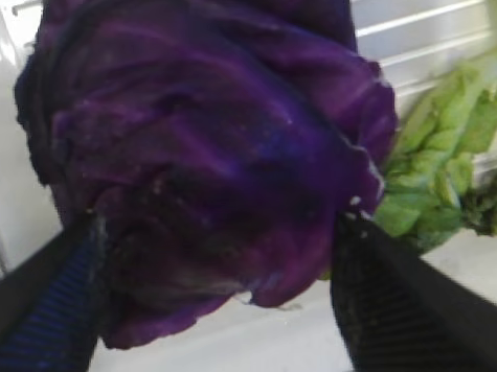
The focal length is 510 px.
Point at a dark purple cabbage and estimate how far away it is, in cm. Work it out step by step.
Location: (205, 124)
Edges: (33, 164), (379, 67)
Size in the image = sqrt((379 - 33)^2 + (164 - 67)^2) = 359 px
Actual size: about 9.8 cm
Depth = focal length * actual size / size in the image = 510 * 9.8 / 359 = 13.9 cm
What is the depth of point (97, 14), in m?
0.13
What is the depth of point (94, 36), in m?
0.13
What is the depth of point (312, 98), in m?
0.13
